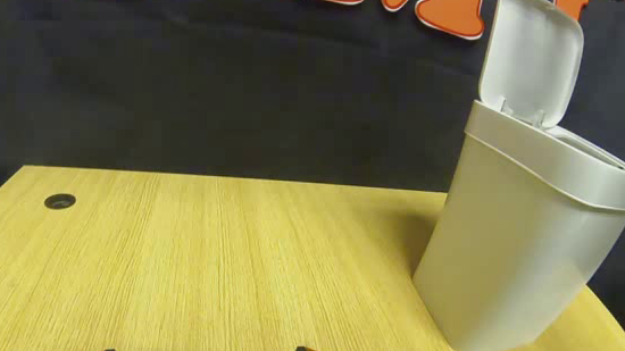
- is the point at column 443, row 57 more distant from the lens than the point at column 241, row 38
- yes
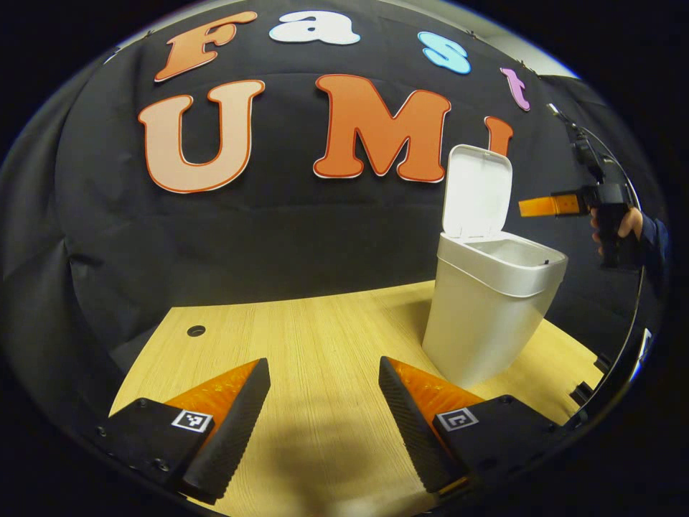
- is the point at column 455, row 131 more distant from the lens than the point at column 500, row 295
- yes
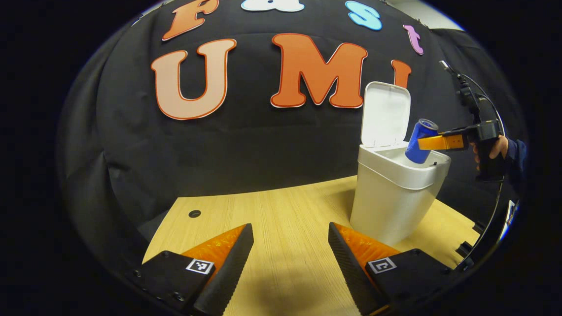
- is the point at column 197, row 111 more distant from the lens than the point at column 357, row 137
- no
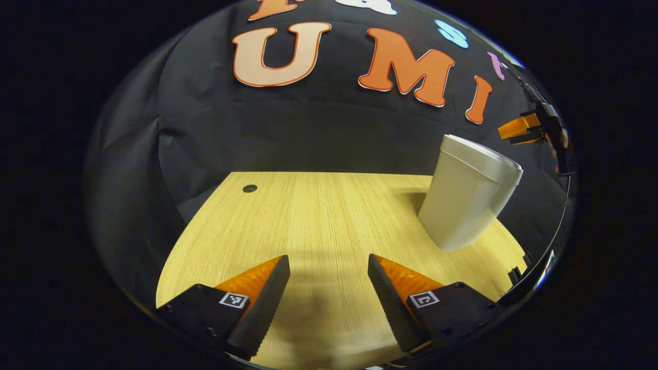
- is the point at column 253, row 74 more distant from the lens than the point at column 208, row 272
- yes
